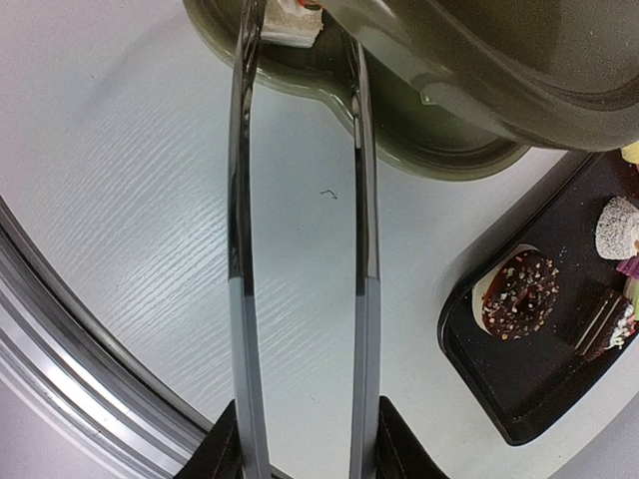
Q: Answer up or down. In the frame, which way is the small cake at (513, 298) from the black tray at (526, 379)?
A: up
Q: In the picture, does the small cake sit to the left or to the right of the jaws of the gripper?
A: right
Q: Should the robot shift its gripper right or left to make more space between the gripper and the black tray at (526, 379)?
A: left
